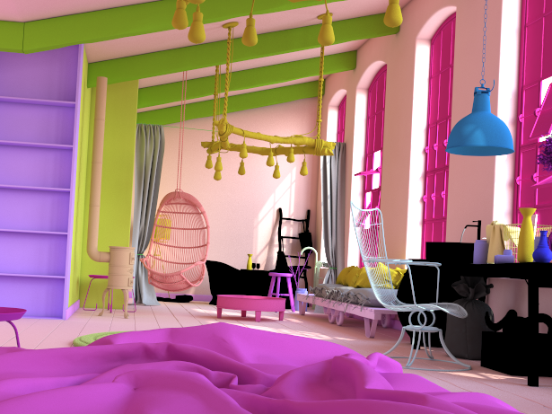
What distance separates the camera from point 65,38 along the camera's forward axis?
7.79 m

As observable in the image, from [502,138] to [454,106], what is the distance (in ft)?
8.10

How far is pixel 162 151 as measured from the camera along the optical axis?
1227 centimetres

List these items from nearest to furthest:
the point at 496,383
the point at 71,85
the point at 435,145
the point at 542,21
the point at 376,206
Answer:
the point at 496,383, the point at 542,21, the point at 71,85, the point at 435,145, the point at 376,206

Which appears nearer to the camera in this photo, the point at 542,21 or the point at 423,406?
the point at 423,406

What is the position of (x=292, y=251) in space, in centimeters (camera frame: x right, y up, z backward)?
(29, -82, -1444)

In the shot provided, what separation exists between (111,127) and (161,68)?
1.30 meters

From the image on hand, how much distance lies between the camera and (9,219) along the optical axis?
8574 millimetres

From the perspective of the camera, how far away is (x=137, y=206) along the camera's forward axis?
39.5 feet

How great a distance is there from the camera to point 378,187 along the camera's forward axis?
491 inches

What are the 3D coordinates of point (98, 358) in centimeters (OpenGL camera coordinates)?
(-49, -41, -214)

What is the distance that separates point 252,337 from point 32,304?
655 cm

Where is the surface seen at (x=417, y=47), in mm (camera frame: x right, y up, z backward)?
(1740, 1961, -9958)

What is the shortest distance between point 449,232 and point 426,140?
5.80ft

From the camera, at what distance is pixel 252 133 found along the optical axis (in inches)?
374

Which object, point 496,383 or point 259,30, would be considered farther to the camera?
point 259,30

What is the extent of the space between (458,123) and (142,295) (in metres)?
6.72

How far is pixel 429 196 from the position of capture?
9.72 meters

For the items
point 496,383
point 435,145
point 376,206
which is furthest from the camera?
point 376,206

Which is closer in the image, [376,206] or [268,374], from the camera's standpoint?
[268,374]

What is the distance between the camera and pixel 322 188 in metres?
12.7

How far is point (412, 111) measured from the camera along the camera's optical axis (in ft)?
32.5

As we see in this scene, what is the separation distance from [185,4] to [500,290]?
3990 millimetres
